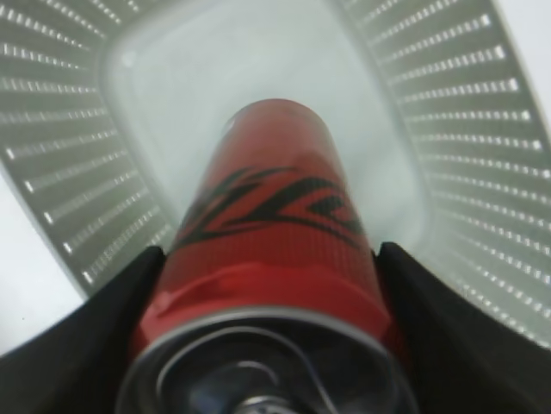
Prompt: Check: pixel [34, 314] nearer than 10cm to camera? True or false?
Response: false

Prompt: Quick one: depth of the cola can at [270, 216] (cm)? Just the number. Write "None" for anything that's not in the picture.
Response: 8.6

